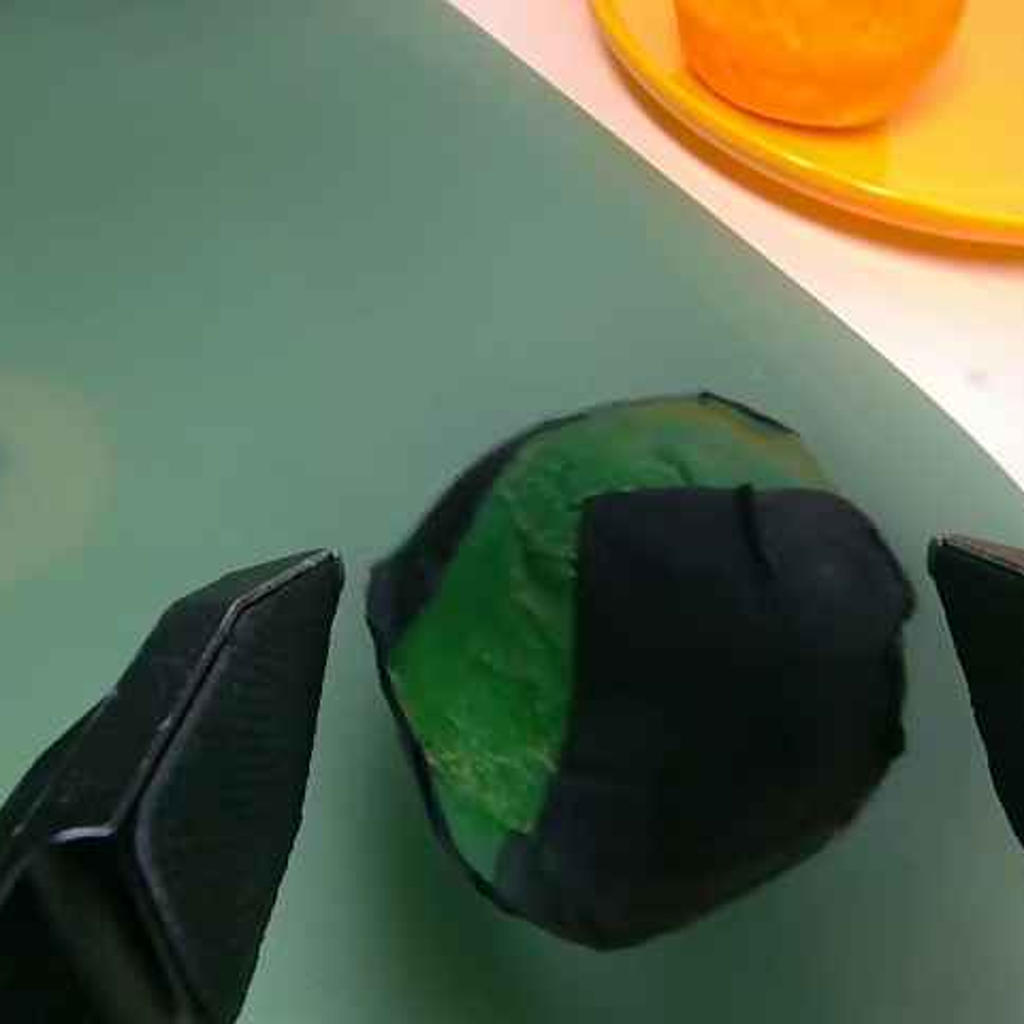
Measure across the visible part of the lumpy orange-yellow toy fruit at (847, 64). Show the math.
Actual size ≈ 6.0 cm
Endpoints: (690, 64), (935, 64)
Size in the image = 935 − 690 = 245 px
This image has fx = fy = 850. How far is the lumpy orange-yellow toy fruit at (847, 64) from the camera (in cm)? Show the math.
Distance from the camera = focal length × actual size / size in the image = 850 × 6.0 / 245 = 20.8 cm
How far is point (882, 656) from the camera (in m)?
0.085
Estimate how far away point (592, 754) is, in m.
0.081
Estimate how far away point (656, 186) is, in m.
0.199
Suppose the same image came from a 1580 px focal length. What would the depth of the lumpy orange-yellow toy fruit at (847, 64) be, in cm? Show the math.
Distance from the camera = focal length × actual size / size in the image = 1580 × 6.0 / 245 = 38.7 cm
